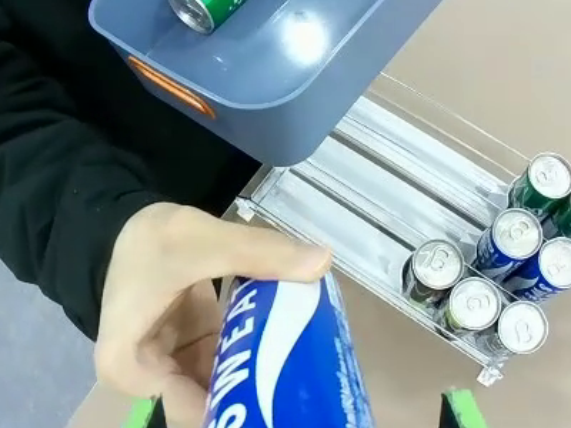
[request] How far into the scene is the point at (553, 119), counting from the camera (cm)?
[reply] Maybe 64.8 centimetres.
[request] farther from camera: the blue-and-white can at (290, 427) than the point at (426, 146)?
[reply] no
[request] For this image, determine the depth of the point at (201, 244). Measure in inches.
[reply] Approximately 8.4 inches.
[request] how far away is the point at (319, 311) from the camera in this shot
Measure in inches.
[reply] 6.5 inches from the camera.
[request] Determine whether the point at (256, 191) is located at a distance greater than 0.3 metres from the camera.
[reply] yes
